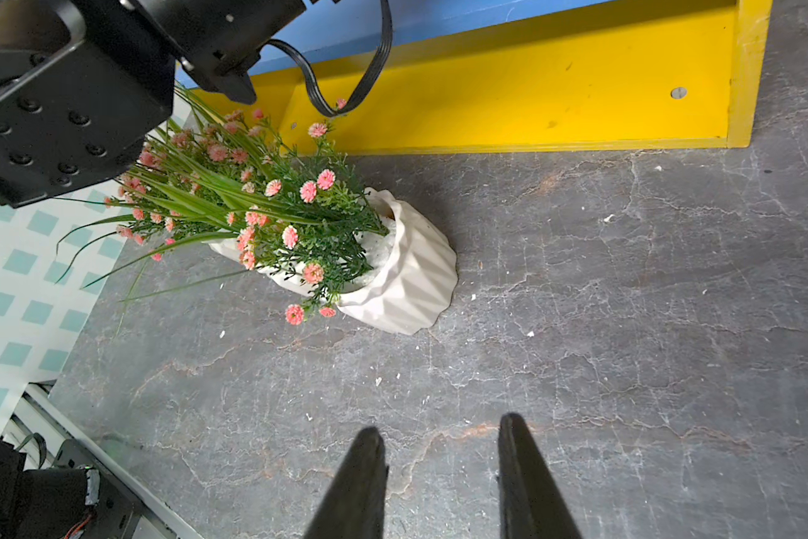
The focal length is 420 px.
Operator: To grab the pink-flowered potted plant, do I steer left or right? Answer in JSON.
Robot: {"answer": "left"}
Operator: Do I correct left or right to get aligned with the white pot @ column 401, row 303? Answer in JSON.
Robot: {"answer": "left"}
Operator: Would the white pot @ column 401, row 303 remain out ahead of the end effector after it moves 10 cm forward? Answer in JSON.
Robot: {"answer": true}
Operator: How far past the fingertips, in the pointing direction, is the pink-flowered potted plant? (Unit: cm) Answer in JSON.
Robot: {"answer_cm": 19.0}
